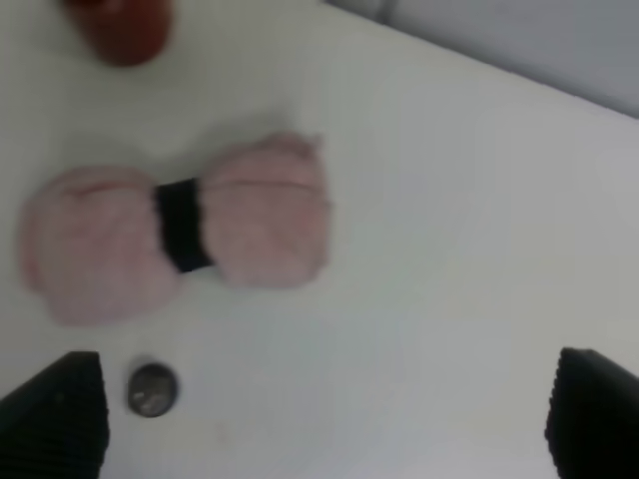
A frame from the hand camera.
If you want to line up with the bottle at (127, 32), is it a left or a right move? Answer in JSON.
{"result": "left"}
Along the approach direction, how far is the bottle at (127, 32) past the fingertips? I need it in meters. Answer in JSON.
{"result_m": 0.276}
